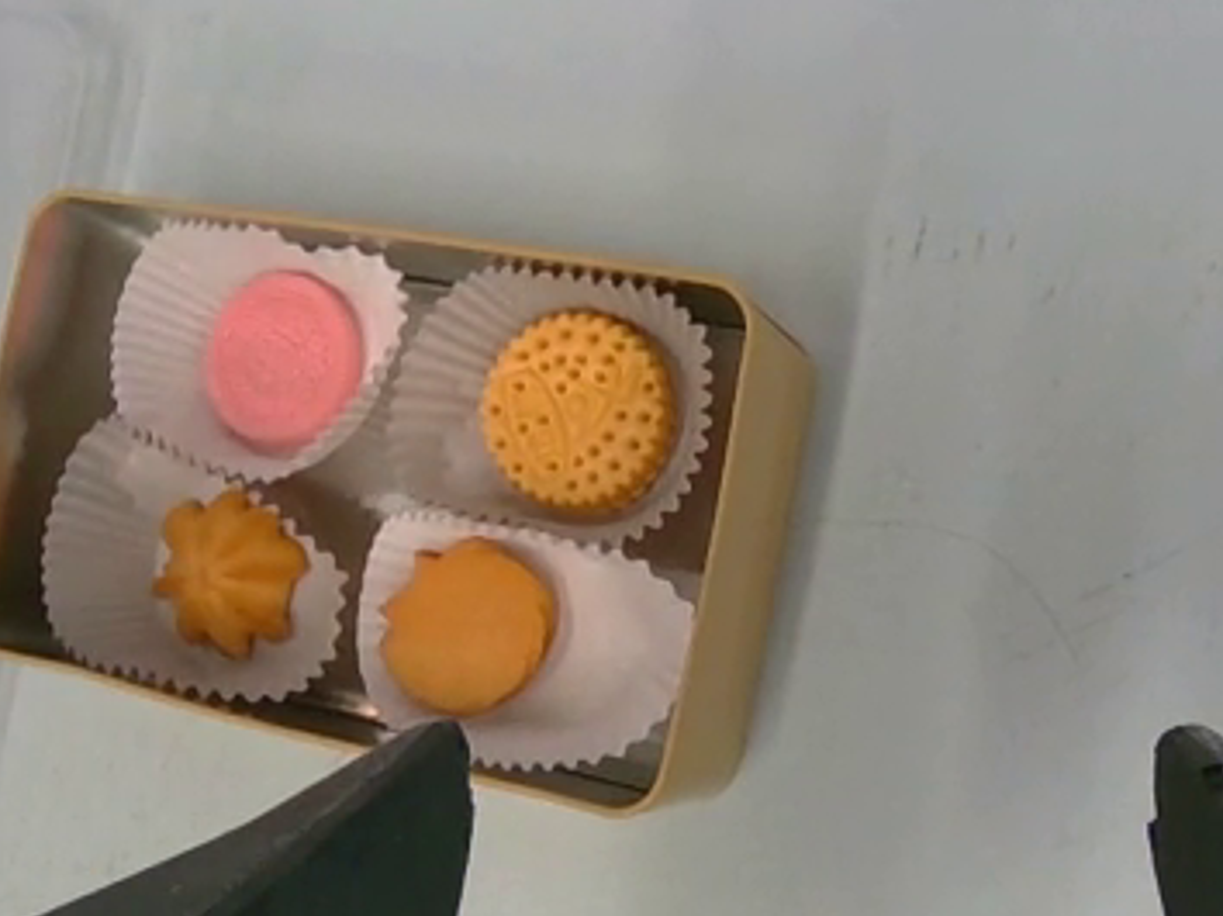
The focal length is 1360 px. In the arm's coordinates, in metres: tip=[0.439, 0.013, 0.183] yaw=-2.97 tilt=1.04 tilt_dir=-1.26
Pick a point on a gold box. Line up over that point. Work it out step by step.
Gold box: pixel (720, 547)
Where the gripper would land: (989, 761)
Gap right in the image ≈ -0.049 m
Gap up in the image ≈ 0.044 m
Image right, in the arm's axes = (cos(yaw), sin(yaw)) = (cos(-2.97), sin(-2.97)) = (-0.985, -0.171)
Image up, in the arm's axes = (-sin(yaw), cos(yaw)) = (0.171, -0.985)
Move = gap right × image right + gap up × image up = -0.049 × (-0.985, -0.171) + 0.044 × (0.171, -0.985) = (0.056, -0.035) m
Goal = tip + move = (0.439, 0.013) + (0.056, -0.035) = (0.495, -0.022) m
Distance to move = √(0.056² + (-0.035)²) = 0.066 m
Lined up to begin with (within 0.02 m)? 0.066 ≥ 0.02, so no
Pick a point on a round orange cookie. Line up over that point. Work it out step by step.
Round orange cookie: pixel (575, 402)
Where the gripper would land: (989, 761)
Gap right in the image ≈ -0.094 m
Gap up in the image ≈ 0.085 m
Image right, in the arm's axes = (cos(yaw), sin(yaw)) = (cos(-2.97), sin(-2.97)) = (-0.985, -0.171)
Image up, in the arm's axes = (-sin(yaw), cos(yaw)) = (0.171, -0.985)
Move = gap right × image right + gap up × image up = -0.094 × (-0.985, -0.171) + 0.085 × (0.171, -0.985) = (0.107, -0.068) m
Goal = tip + move = (0.439, 0.013) + (0.107, -0.068) = (0.546, -0.055) m
Distance to move = √(0.107² + (-0.068)²) = 0.127 m
Lined up to begin with (within 0.02 m)? 0.127 ≥ 0.02, so no
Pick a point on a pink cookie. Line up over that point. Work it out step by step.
Pink cookie: pixel (285, 364)
Where the gripper would land: (989, 761)
Gap right in the image ≈ -0.175 m
Gap up in the image ≈ 0.102 m
Image right, in the arm's axes = (cos(yaw), sin(yaw)) = (cos(-2.97), sin(-2.97)) = (-0.985, -0.171)
Image up, in the arm's axes = (-sin(yaw), cos(yaw)) = (0.171, -0.985)
Move = gap right × image right + gap up × image up = -0.175 × (-0.985, -0.171) + 0.102 × (0.171, -0.985) = (0.190, -0.071) m
Goal = tip + move = (0.439, 0.013) + (0.190, -0.071) = (0.629, -0.058) m
Distance to move = √(0.190² + (-0.071)²) = 0.203 m
Lined up to begin with (within 0.02 m)? 0.203 ≥ 0.02, so no
